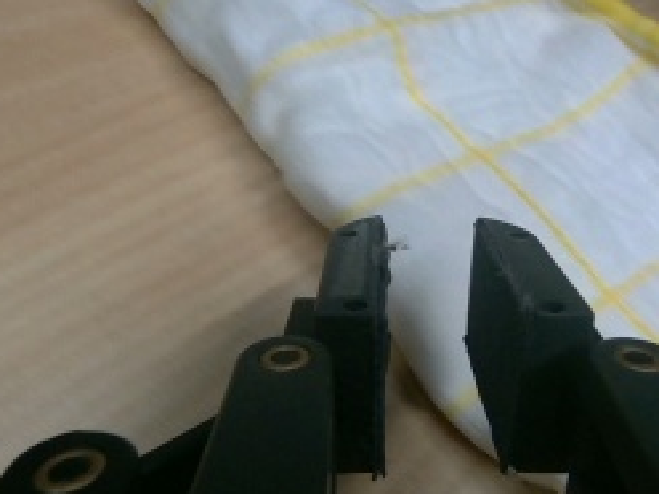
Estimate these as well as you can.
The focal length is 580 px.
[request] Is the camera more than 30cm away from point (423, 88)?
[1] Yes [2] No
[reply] 2
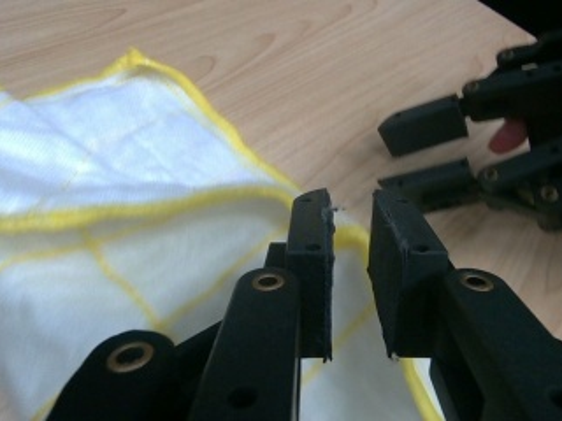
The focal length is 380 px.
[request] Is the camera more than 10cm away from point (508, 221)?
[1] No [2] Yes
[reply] 2
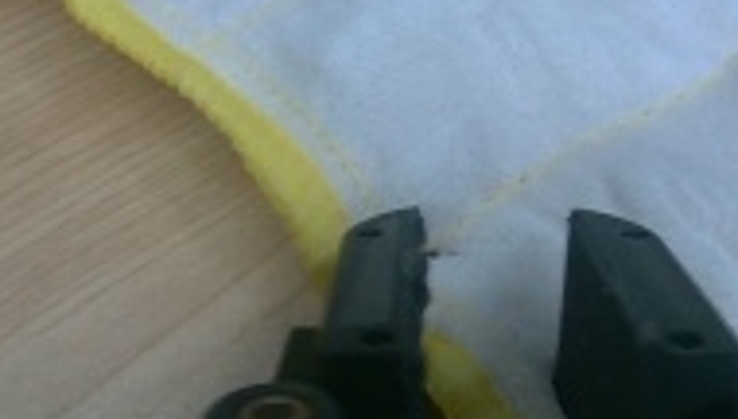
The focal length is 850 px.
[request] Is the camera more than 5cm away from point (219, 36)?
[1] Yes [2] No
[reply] 1
